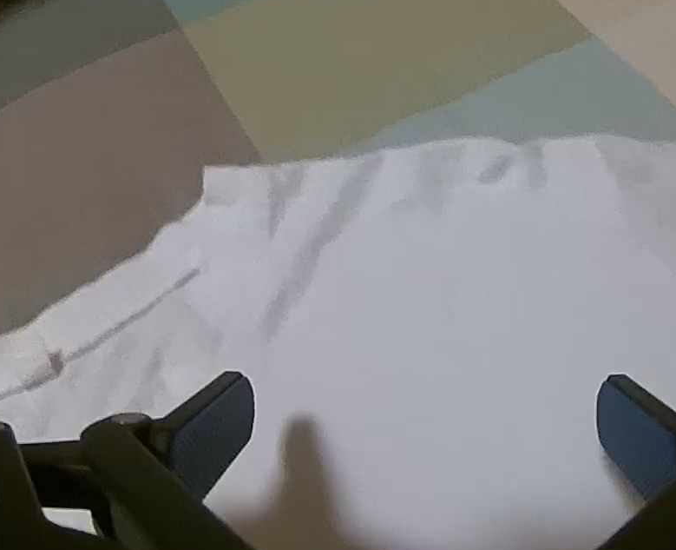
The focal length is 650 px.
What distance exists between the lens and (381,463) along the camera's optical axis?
7.03 inches

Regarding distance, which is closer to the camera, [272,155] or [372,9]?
[272,155]

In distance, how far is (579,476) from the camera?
17.0 centimetres

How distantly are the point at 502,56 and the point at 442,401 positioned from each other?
16.8cm

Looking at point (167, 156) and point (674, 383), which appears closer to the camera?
point (674, 383)

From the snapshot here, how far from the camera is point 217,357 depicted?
0.661ft

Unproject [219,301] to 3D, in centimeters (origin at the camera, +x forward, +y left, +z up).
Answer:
(21.2, 3.9, -0.9)

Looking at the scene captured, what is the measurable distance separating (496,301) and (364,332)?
0.043 meters

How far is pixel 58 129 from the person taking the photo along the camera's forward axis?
0.886 feet

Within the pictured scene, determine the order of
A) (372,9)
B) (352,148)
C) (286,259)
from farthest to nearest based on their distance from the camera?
(372,9)
(352,148)
(286,259)

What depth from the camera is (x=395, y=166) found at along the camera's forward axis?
0.236m

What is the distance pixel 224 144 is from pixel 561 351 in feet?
0.499

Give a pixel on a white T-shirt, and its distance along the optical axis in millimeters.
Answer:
[449, 289], 208 millimeters

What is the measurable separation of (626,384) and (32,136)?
0.859ft

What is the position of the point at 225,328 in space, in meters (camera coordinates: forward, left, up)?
(0.206, 0.036, -0.017)

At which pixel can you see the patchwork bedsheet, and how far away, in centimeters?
(366, 36), 28.9 centimeters

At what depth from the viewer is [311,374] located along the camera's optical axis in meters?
0.196

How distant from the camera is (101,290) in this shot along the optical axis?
0.718 feet

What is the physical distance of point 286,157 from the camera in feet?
0.815
